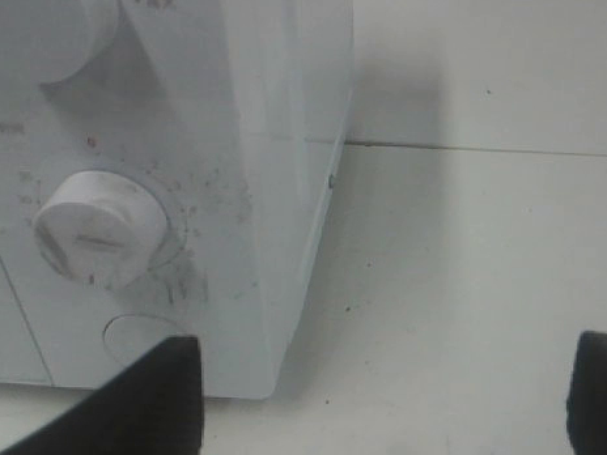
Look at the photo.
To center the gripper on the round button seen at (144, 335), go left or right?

left

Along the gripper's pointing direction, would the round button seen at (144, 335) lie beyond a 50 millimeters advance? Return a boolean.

true

